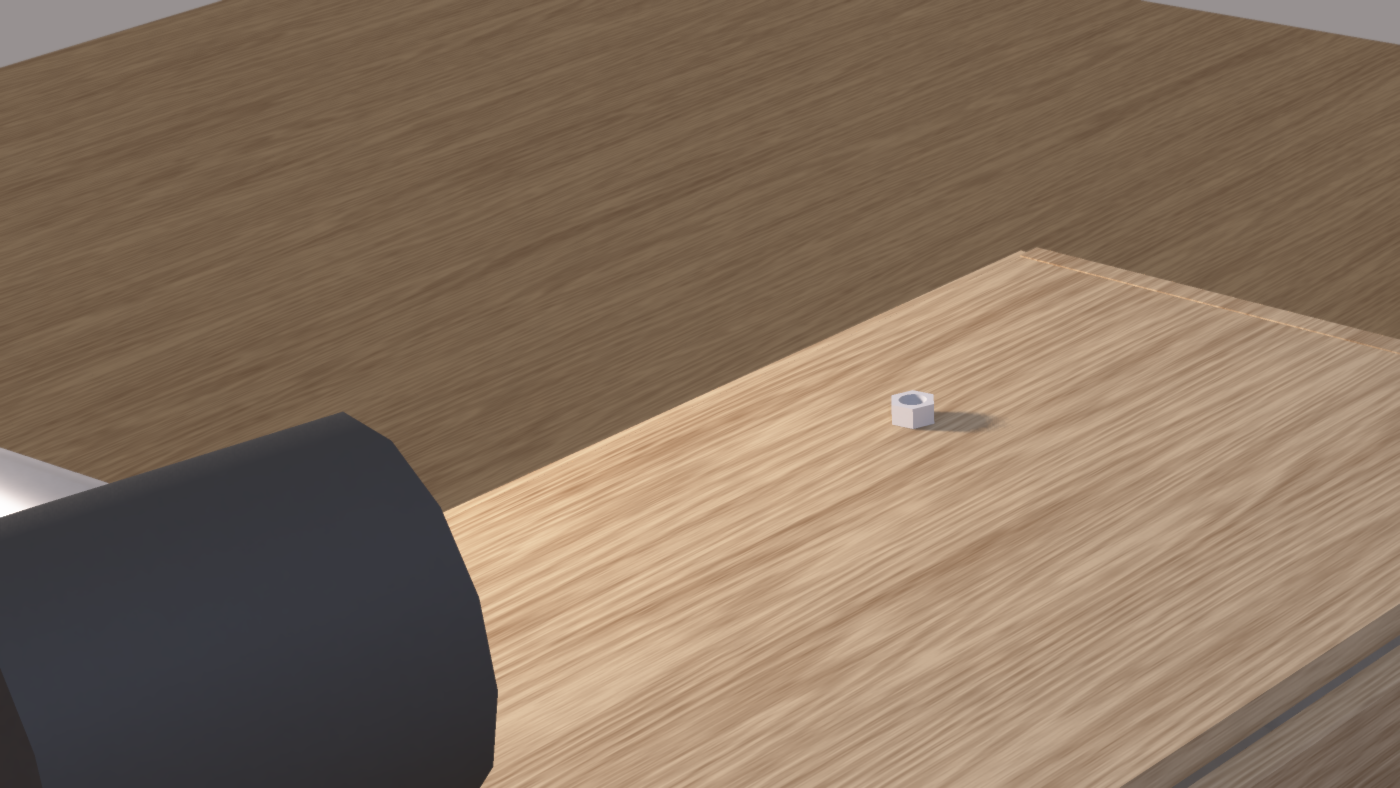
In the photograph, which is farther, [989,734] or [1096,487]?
[1096,487]

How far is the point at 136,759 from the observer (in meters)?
0.507

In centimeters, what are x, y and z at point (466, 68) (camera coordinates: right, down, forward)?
(-44.4, -61.9, 591.1)

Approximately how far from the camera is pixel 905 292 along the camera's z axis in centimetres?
469.8

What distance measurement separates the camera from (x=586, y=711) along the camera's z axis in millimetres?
788

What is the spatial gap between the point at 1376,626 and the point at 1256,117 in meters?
4.673

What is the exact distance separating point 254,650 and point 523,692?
0.284m

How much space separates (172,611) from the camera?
0.515 metres

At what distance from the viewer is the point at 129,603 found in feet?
1.683

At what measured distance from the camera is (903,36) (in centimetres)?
595.6

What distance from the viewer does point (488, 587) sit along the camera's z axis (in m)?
0.857

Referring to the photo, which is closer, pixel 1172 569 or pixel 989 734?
pixel 989 734

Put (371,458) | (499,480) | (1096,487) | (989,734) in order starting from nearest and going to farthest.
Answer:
(371,458) → (989,734) → (1096,487) → (499,480)

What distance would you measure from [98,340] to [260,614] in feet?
13.946

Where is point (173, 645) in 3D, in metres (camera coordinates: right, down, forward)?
(-0.087, 0.042, 0.513)

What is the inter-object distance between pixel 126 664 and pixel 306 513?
0.146 ft

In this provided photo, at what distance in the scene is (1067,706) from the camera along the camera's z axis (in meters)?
0.778
